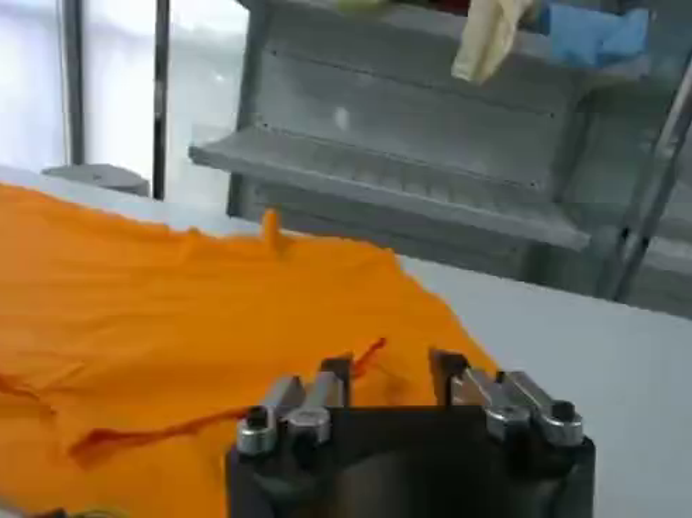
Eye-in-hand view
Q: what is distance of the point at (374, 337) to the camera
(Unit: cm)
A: 33.0 centimetres.
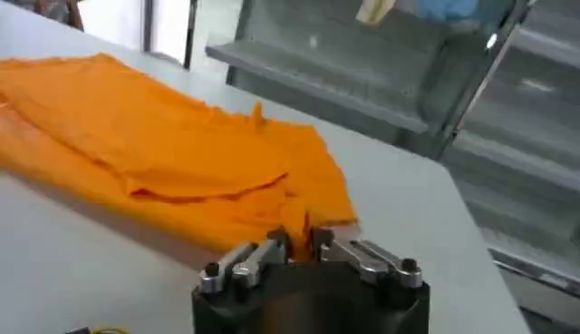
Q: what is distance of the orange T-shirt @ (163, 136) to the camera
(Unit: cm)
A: 38.3 centimetres.
